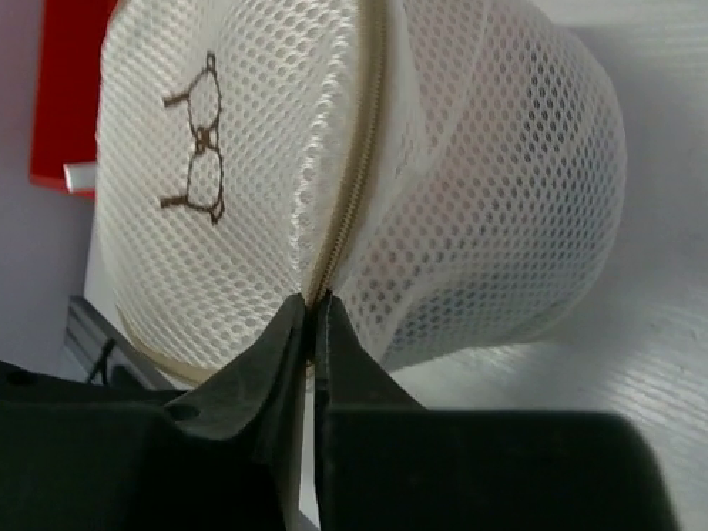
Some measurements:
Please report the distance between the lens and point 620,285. Approx. 9.2 in
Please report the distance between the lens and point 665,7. Approx. 8.6 in
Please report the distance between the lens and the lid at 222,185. Approx. 6.9 in
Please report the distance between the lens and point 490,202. Approx. 6.4 in
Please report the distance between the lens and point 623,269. Approx. 9.1 in
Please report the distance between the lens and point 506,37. Approx. 6.5 in
